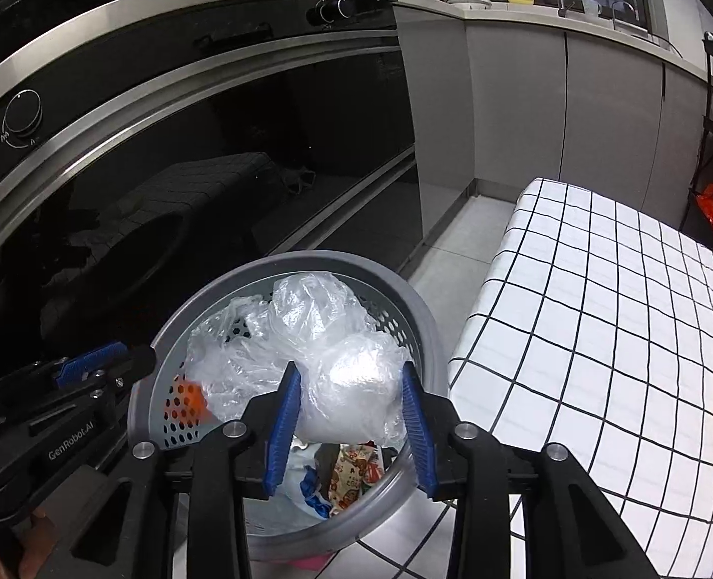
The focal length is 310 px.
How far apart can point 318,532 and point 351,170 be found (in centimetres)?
53.5

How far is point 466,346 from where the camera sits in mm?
217

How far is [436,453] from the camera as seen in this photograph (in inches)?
2.72

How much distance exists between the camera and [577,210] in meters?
0.315

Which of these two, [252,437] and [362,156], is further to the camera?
[362,156]

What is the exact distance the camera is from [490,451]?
0.214ft

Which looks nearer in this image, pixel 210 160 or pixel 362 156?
pixel 210 160

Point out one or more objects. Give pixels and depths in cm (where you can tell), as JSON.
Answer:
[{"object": "printed wrapper", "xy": [354, 470], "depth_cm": 30.4}, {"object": "tabletop", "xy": [598, 311], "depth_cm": 21.1}, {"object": "clear plastic bag", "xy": [354, 390]}]

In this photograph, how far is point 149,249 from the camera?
0.291 meters

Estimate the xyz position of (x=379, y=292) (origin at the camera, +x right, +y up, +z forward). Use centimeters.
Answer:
(1.9, -0.2, 25.6)

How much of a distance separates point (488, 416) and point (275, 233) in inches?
14.75

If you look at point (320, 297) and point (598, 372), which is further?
point (598, 372)

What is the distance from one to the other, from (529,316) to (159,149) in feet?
1.304

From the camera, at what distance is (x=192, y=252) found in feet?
1.114

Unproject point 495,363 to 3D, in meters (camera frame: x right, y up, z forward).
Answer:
(0.100, -0.052, 0.201)

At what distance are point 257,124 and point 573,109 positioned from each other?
3.261 feet

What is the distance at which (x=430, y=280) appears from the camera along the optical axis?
88.3 centimetres

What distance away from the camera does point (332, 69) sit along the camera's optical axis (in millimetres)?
407
